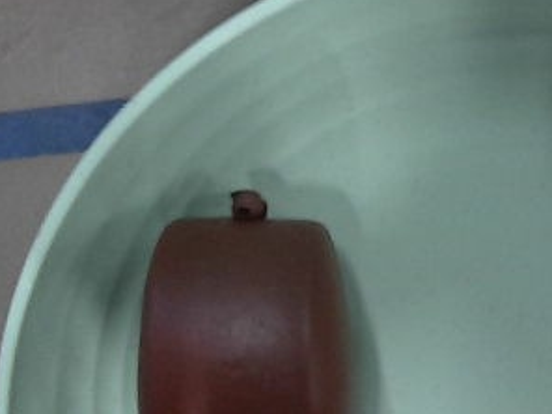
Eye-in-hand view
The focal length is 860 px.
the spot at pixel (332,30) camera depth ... 0.157 meters
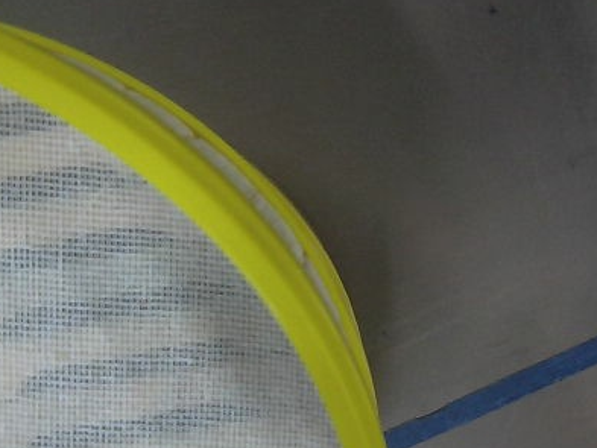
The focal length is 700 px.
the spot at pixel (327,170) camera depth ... 0.242 meters
